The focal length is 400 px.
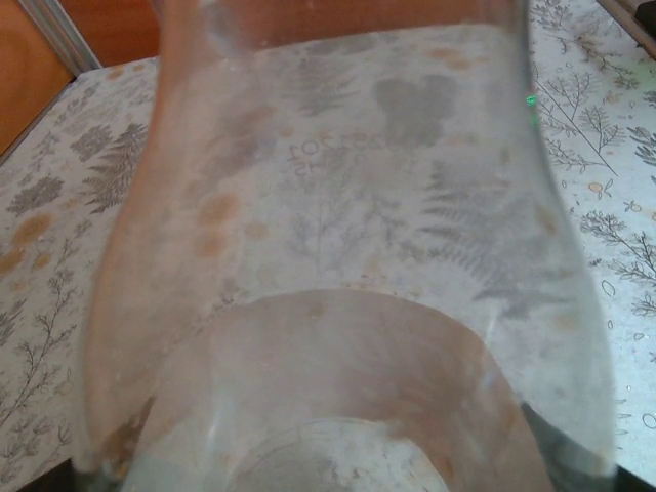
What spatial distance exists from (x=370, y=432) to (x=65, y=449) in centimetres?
18.2

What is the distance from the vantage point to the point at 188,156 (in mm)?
385

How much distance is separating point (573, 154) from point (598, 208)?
0.06 m

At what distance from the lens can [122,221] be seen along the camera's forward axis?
13.82 inches

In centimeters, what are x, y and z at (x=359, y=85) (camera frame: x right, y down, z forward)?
(3.1, -16.0, 39.9)

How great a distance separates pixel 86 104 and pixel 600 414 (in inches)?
25.59

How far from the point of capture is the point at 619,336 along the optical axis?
8.16 inches

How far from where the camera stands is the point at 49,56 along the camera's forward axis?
631mm

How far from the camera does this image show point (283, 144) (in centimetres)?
37.1

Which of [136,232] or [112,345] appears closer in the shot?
[112,345]

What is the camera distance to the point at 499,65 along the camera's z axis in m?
0.38

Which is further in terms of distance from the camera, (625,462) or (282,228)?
(282,228)

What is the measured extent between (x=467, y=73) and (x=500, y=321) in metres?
0.26

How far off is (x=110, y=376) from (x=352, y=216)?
190 millimetres

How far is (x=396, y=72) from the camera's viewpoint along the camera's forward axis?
0.40m

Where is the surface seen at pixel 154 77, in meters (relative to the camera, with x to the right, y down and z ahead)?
(-0.244, -0.235, 0.554)

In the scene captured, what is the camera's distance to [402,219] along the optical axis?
0.28 m

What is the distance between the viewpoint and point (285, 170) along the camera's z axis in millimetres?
346

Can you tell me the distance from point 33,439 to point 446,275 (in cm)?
27.3

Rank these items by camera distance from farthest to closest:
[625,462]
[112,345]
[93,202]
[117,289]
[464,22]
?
[464,22], [93,202], [117,289], [112,345], [625,462]

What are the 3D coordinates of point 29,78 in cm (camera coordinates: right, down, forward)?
(-44.8, -25.0, 59.2)

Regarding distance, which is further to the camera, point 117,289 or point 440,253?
point 117,289

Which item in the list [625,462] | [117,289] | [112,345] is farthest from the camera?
[117,289]
